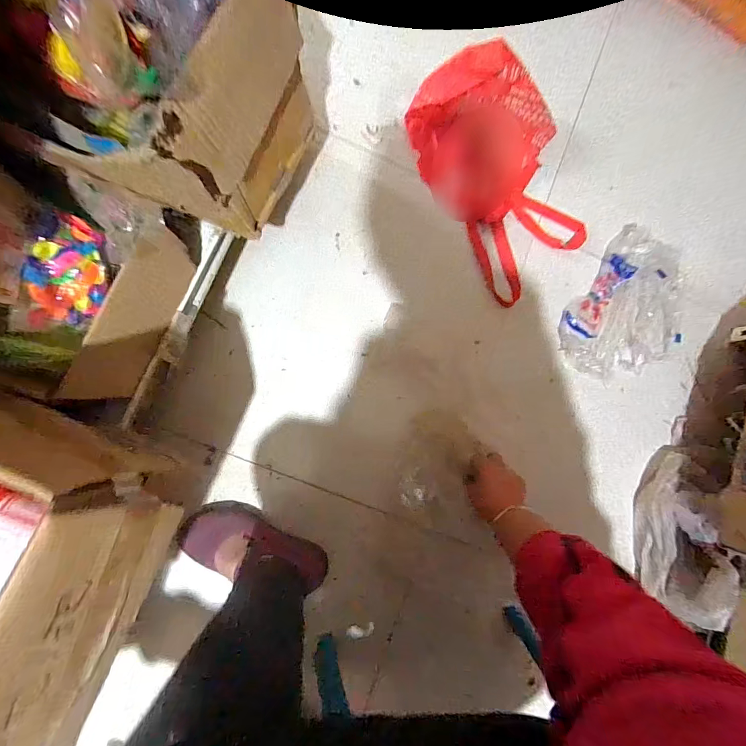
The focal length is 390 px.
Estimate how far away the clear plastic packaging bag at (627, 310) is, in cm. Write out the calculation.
Edge pixels: (628, 224), (628, 372)
True size ~ 27.8 cm
Apparent size = 372 - 224 = 148 px
Depth = focal length * true size / apparent size = 390 * 27.8 / 148 = 73.3 cm
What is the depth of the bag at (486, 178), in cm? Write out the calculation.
Edge pixels: (455, 52), (574, 250)
True size ~ 41.3 cm
Apparent size = sqrt((574 - 455)**2 + (250 - 52)**2) = 231 px
Depth = focal length * true size / apparent size = 390 * 41.3 / 231 = 69.7 cm
